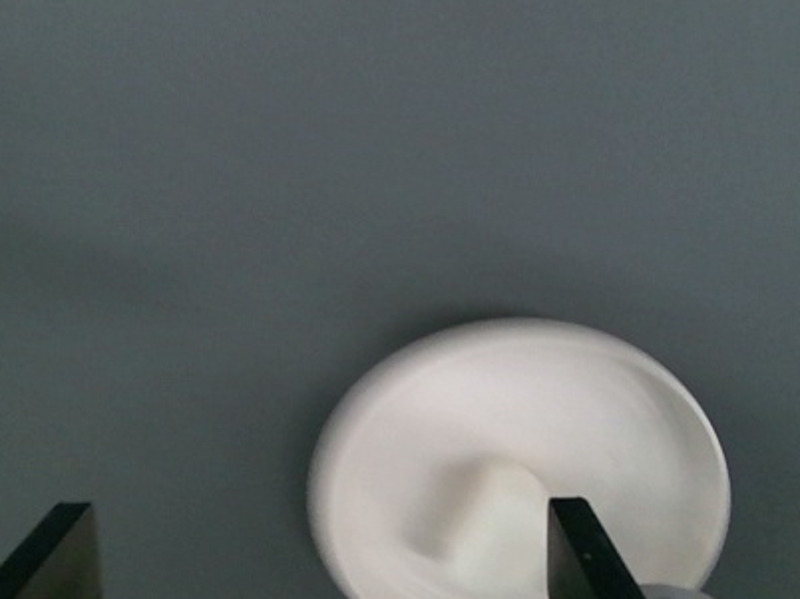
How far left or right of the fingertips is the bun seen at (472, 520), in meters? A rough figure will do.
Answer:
0.06 meters right
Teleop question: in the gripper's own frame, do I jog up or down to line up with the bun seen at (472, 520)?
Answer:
down
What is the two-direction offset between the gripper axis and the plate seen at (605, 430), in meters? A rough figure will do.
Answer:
0.13 meters right / 0.04 meters down
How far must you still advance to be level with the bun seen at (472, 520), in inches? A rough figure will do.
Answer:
9 inches
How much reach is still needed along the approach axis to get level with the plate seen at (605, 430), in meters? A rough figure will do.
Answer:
0.22 meters
